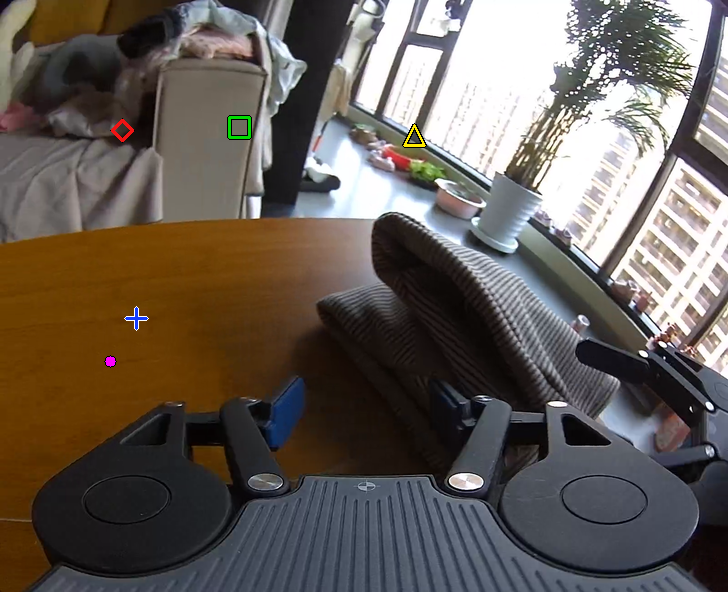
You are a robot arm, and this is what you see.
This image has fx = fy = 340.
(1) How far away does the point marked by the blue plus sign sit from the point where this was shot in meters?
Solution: 0.203
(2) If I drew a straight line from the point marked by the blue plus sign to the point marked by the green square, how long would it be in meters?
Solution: 0.618
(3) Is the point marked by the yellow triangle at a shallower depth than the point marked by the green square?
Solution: nope
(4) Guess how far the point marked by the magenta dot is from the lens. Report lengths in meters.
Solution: 0.171
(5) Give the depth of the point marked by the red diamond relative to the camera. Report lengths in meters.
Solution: 0.563
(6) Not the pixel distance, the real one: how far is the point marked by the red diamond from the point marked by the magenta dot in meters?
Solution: 0.710
